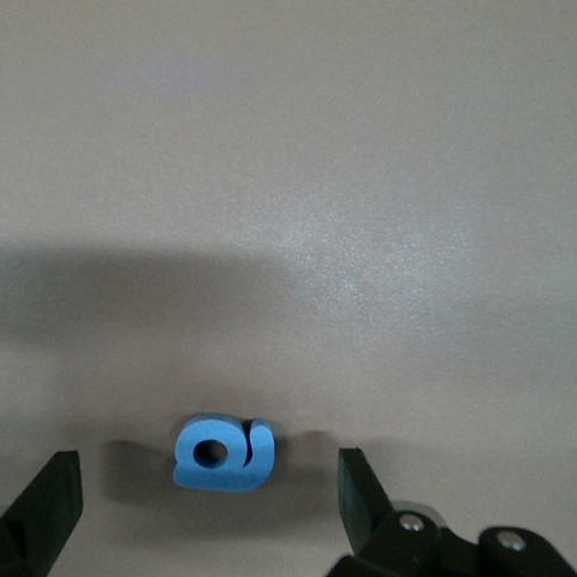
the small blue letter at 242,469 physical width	3.3 cm
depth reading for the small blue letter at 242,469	15.4 cm
